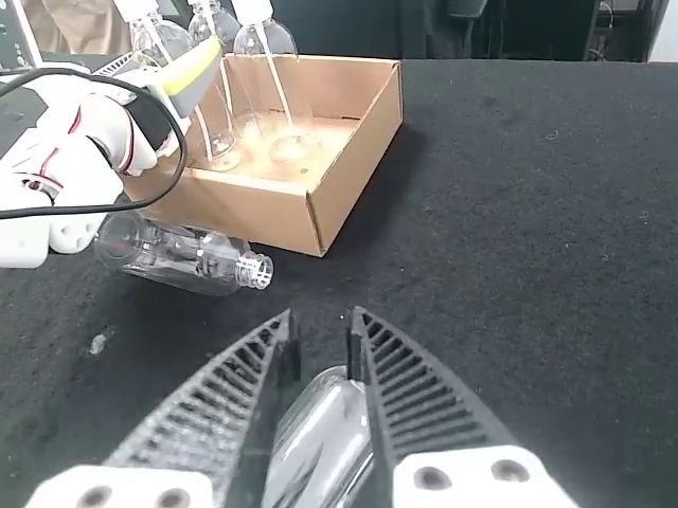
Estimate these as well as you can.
- Work out which of pixel 450,76 and pixel 194,363 is closer to the camera.
1) pixel 194,363 2) pixel 450,76
- 1) pixel 194,363
- 400 mm: is pixel 282,238 farther than that from the camera?
1) Yes 2) No
- 2) No
- Say which is nearer to the lens: pixel 438,31 or pixel 344,119.
1) pixel 438,31 2) pixel 344,119
- 2) pixel 344,119
- Need the farther of pixel 414,213 and pixel 351,486 from the camera.
1) pixel 414,213 2) pixel 351,486
- 1) pixel 414,213
